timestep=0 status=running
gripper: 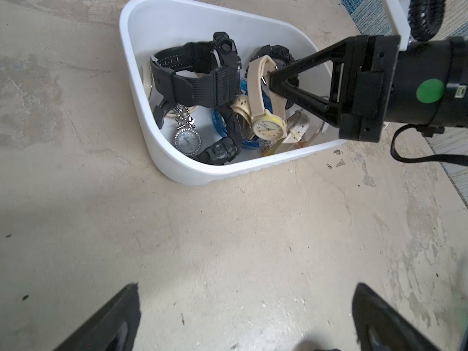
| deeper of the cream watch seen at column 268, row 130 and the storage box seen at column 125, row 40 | The cream watch. |
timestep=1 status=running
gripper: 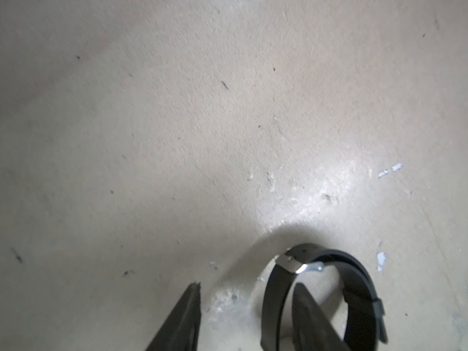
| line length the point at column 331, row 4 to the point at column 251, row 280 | 143 millimetres. |
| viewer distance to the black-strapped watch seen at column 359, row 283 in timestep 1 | 113 millimetres. |
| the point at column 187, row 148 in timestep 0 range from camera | 218 millimetres. |
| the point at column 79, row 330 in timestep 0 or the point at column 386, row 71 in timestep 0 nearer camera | The point at column 79, row 330 in timestep 0. |
